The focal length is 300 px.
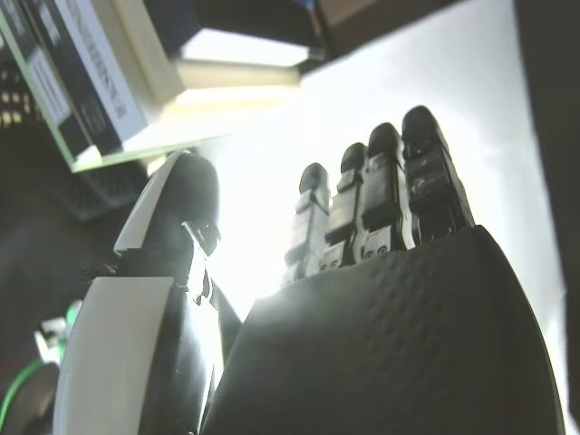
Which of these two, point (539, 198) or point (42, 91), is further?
point (539, 198)

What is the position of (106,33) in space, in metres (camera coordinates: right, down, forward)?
(-0.123, -0.120, 0.176)

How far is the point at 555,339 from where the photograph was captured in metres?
0.438

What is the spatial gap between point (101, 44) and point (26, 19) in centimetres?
8.4

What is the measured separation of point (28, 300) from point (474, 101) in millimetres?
1101

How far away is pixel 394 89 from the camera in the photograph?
395 mm

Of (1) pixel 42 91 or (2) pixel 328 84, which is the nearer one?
(1) pixel 42 91

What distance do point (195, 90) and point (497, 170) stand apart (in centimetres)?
37.3

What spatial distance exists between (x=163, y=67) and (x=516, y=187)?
1.355 ft

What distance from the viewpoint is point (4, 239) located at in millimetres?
757

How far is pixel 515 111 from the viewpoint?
13.95 inches

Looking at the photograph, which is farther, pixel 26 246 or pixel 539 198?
pixel 26 246

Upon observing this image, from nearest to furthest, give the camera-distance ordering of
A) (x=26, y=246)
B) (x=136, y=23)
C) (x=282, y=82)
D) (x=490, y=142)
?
(x=136, y=23)
(x=282, y=82)
(x=490, y=142)
(x=26, y=246)

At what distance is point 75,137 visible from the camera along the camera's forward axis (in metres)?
0.226

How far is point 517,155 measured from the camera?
37.1 centimetres

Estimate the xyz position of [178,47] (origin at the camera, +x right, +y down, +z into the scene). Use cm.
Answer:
(-7.5, -10.5, 16.9)

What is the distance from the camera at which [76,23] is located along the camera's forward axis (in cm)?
18.4

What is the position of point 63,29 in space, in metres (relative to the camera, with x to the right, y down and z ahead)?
(-0.162, -0.133, 0.191)

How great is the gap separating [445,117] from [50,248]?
3.319ft

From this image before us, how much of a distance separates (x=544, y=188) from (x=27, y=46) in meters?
0.536

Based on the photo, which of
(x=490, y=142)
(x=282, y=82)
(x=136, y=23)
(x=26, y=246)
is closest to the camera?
(x=136, y=23)

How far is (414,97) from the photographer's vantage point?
1.277 feet

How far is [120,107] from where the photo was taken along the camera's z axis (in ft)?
0.634
